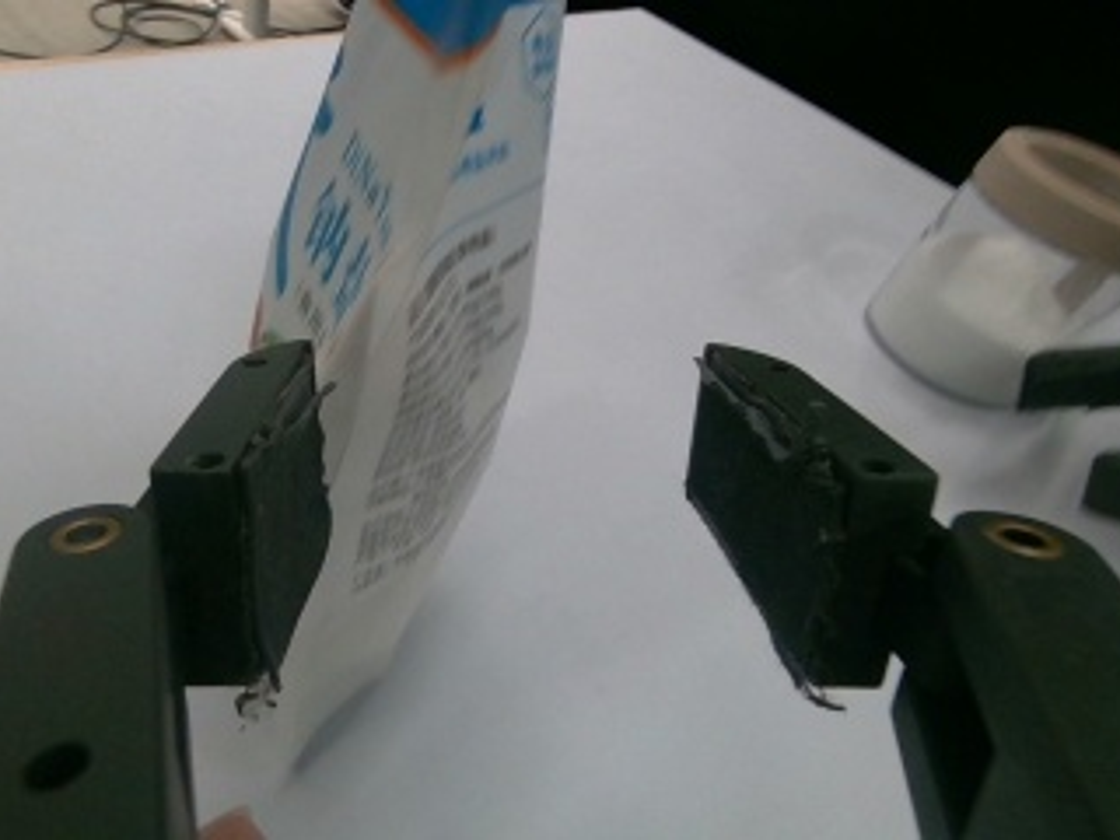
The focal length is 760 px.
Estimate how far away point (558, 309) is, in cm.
31.1
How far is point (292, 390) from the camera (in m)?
0.094
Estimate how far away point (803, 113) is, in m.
0.545
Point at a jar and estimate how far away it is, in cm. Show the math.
Pixel: (1062, 225)
Endpoints: (963, 183), (1097, 317)
Size in pixels = sqrt((1097 - 963)^2 + (317 - 183)^2) = 190 px
Real size: about 7.4 cm
Depth = focal length * real size / size in pixels = 760 * 7.4 / 190 = 29.6 cm
